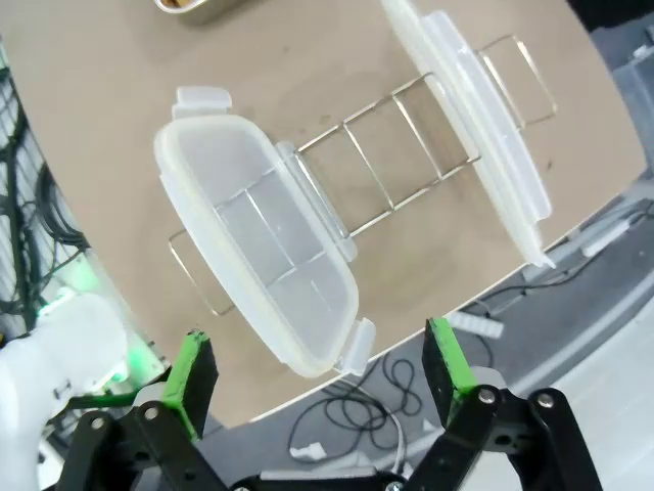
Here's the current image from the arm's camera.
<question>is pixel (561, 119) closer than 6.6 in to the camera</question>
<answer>no</answer>
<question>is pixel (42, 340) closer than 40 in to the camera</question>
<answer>yes</answer>
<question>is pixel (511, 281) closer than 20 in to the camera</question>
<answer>no</answer>
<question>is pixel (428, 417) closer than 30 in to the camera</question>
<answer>no</answer>
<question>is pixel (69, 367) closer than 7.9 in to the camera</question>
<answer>no</answer>
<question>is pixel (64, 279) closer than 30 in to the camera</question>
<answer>yes</answer>
